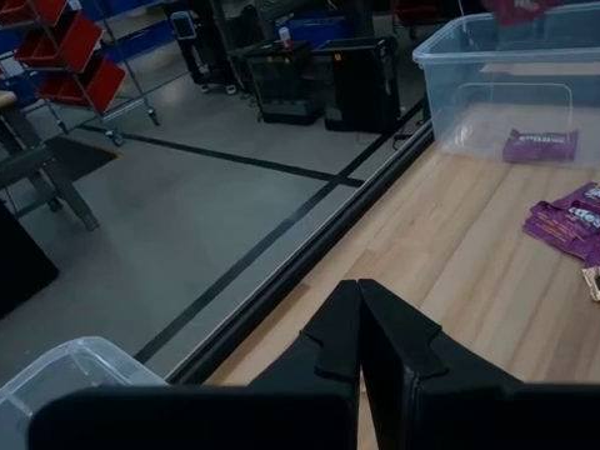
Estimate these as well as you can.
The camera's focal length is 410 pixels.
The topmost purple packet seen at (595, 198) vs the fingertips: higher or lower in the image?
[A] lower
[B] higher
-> [B] higher
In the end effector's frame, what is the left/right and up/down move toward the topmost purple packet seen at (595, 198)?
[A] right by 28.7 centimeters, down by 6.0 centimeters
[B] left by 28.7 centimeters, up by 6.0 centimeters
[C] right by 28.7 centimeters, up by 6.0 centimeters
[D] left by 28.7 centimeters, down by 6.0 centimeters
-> [A] right by 28.7 centimeters, down by 6.0 centimeters
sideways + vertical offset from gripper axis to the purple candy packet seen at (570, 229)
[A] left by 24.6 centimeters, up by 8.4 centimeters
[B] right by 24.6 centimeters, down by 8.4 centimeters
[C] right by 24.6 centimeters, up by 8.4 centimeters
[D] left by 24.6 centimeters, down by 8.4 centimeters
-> [B] right by 24.6 centimeters, down by 8.4 centimeters
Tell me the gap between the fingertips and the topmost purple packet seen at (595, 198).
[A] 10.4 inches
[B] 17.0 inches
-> [B] 17.0 inches
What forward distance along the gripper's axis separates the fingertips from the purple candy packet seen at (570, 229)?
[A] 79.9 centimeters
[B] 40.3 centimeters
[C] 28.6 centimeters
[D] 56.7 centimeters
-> [C] 28.6 centimeters
